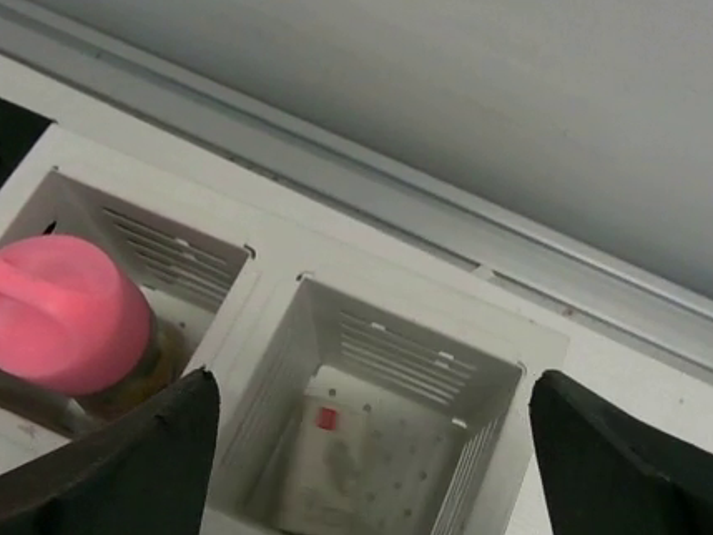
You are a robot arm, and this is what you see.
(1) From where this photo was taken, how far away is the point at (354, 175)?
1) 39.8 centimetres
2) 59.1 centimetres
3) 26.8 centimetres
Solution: 1
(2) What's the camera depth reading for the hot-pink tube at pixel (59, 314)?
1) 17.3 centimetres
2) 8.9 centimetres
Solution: 1
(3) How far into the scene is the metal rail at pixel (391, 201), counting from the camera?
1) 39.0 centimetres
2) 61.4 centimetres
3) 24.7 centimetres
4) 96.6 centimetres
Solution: 1
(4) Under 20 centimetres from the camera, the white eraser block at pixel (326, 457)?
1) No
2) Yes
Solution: 1
